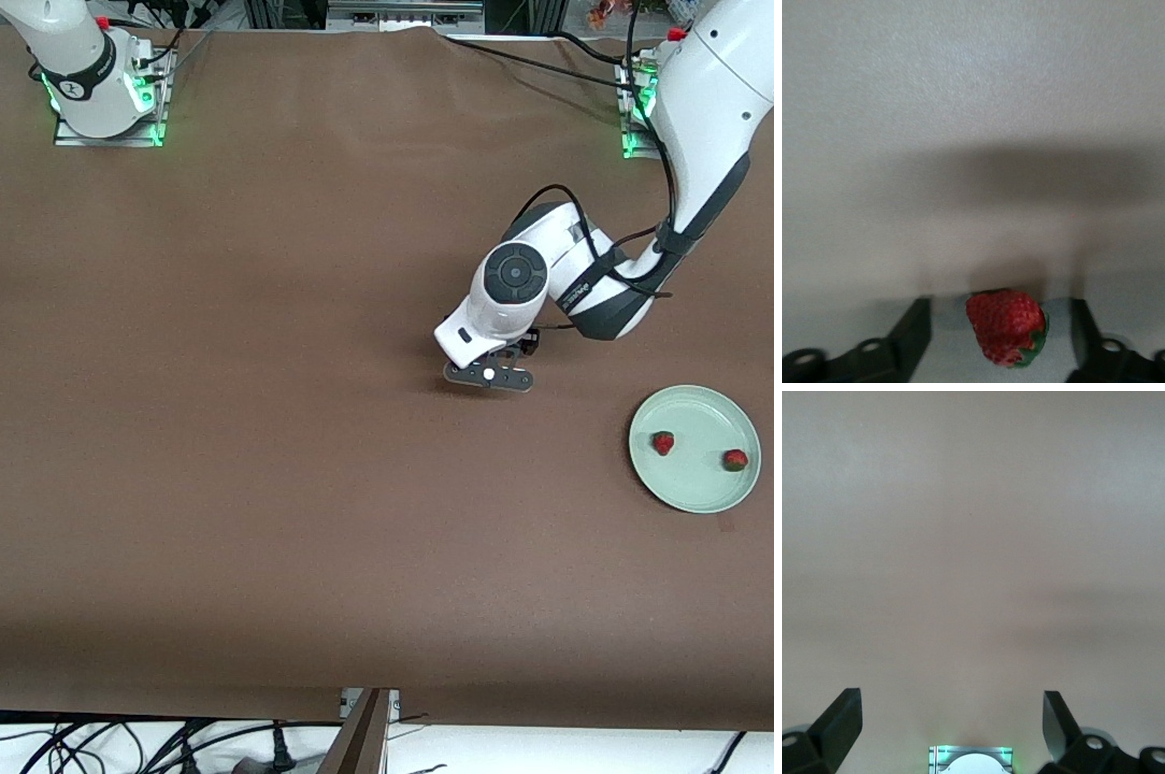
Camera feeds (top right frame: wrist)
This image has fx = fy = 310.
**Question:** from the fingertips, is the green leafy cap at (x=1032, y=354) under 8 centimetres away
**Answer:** yes

